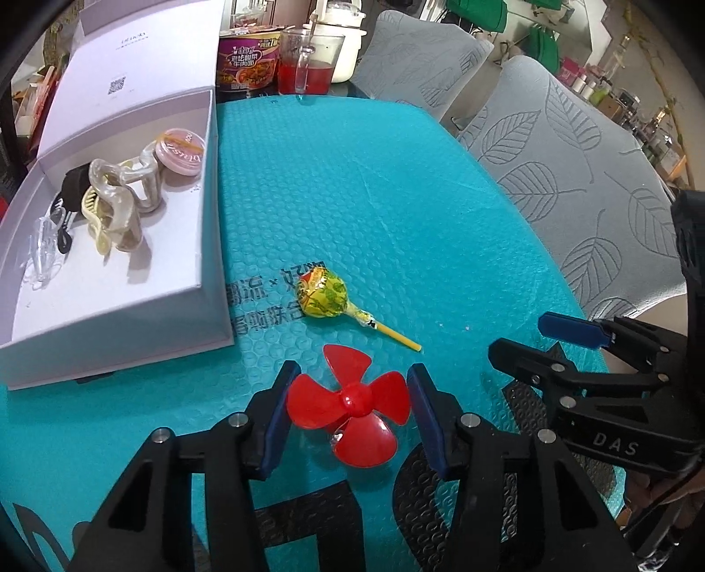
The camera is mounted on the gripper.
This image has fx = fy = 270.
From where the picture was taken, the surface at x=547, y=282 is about 207 millimeters away.
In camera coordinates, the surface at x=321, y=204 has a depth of 193 millimeters.
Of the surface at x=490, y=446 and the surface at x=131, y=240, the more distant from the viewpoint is the surface at x=131, y=240.
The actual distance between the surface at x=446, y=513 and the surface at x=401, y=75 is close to 795 millimeters.
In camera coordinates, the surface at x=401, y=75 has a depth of 502 millimeters.
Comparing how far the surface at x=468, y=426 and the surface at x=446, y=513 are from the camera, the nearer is the surface at x=468, y=426.
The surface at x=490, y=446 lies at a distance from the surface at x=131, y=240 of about 199 millimeters.
